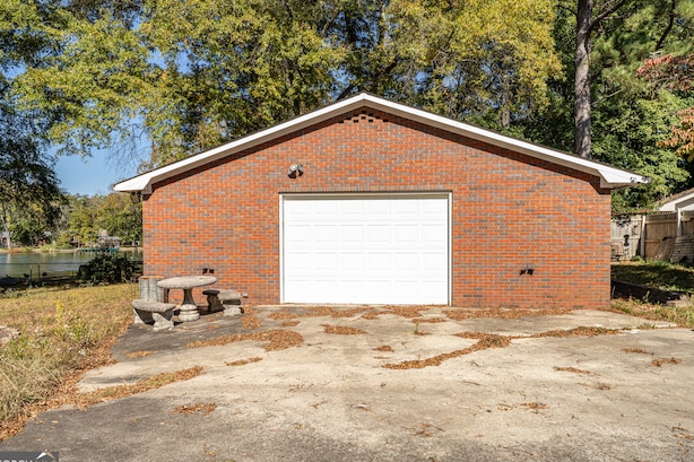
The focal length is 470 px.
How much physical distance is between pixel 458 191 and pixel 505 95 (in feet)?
41.0

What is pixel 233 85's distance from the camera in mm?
17566

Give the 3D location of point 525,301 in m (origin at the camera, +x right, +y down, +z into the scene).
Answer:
(3.68, 1.45, 9.63)

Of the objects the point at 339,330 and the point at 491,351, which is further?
the point at 339,330

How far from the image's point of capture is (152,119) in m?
16.7

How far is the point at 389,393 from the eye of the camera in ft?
15.2

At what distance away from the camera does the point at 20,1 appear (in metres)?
15.7

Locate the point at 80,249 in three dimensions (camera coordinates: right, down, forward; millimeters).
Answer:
(-38258, 2601, 67199)

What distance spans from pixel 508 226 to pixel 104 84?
593 inches

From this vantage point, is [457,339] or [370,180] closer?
[457,339]

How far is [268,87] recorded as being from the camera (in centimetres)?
1711

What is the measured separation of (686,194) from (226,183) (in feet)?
78.8

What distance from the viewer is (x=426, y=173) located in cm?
988

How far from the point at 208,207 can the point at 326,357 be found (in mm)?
5414

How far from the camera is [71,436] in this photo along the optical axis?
379 centimetres

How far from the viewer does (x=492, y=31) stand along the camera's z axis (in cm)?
1731

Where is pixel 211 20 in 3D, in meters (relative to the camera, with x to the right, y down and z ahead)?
(-4.62, -7.19, 16.05)

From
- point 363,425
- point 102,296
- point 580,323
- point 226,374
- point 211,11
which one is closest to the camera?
point 363,425

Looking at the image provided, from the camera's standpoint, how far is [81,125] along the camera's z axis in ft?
53.6

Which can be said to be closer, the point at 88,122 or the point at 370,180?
the point at 370,180

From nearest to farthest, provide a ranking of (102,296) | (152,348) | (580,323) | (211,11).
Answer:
(152,348)
(580,323)
(102,296)
(211,11)

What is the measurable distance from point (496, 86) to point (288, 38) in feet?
31.3

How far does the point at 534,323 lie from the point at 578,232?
8.50 feet
